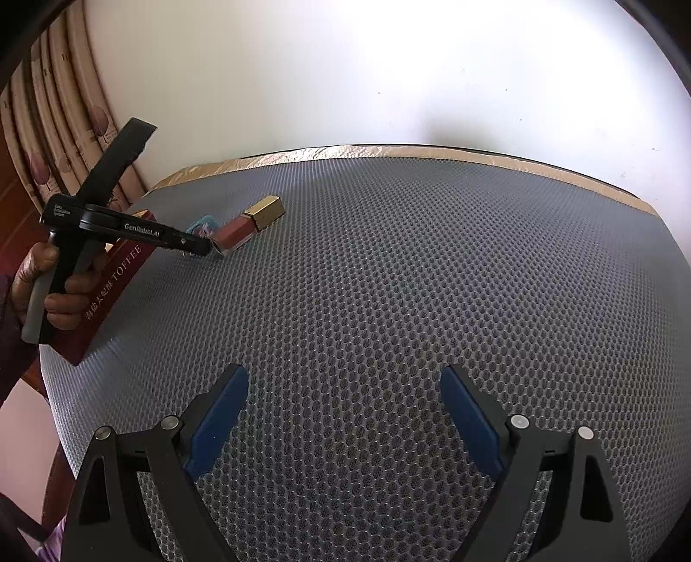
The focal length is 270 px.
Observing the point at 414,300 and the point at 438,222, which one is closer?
the point at 414,300

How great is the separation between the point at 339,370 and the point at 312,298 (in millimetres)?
61

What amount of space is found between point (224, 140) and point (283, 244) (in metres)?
0.474

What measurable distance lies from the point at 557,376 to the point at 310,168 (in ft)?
1.287

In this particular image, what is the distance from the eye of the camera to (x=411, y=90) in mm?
313

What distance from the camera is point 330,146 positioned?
449 mm

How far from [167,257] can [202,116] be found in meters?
0.439

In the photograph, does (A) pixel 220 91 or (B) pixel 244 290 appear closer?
(B) pixel 244 290

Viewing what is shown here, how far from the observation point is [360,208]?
0.262m

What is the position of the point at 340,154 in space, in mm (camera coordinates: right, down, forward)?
(-6, -223, 383)

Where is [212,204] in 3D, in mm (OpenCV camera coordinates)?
(-206, -140, 360)

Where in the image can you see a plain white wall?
(389, 64)

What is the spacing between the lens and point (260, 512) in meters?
0.097

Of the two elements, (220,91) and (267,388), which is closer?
(267,388)

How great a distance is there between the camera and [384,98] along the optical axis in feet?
1.117

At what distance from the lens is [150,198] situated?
0.531m

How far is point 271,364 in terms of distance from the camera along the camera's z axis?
0.518ft

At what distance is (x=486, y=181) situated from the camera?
0.877ft
